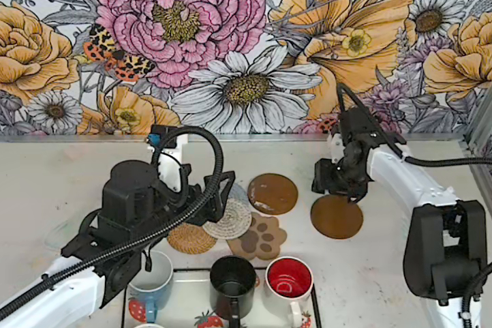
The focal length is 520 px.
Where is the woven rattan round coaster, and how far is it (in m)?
(189, 238), 1.058 m
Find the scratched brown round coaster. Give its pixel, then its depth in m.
(272, 194), 1.140 m
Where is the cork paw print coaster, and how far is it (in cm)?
(264, 238), 105.9 cm
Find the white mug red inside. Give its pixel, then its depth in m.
(287, 281), 0.965 m
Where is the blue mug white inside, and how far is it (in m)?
(151, 290), 0.868 m
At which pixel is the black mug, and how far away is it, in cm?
(232, 279), 93.5 cm
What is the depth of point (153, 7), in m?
1.033
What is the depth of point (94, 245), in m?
0.632
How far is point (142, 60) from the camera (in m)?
1.125
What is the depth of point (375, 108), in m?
1.237
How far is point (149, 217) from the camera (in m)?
0.659
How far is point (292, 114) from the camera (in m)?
1.251
